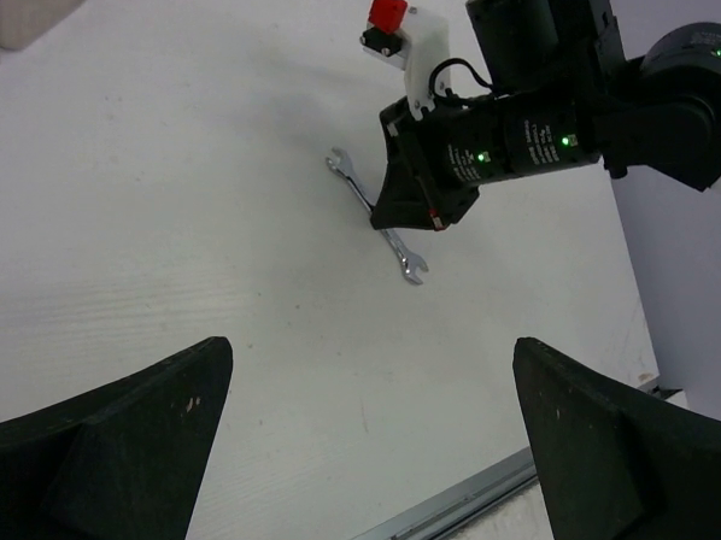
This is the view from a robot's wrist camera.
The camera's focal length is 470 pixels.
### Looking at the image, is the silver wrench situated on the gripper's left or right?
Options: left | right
left

